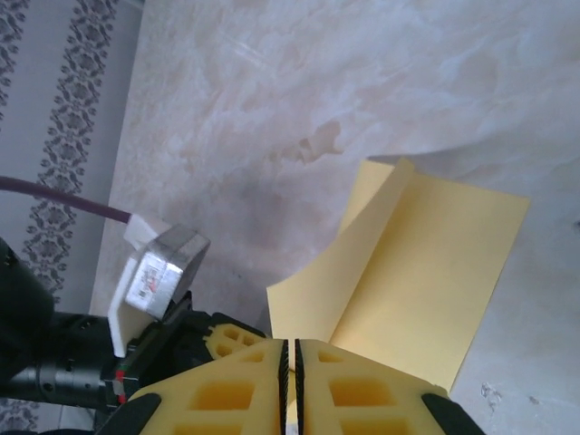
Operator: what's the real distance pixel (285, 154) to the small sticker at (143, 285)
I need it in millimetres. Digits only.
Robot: 148
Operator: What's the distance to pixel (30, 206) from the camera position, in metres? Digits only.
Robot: 0.604
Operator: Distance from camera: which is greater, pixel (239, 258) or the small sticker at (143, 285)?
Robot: pixel (239, 258)
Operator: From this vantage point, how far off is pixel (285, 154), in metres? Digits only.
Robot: 0.280
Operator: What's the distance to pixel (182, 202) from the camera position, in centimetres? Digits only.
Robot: 40.4
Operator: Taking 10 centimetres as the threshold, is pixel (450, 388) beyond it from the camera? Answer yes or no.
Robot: Yes.
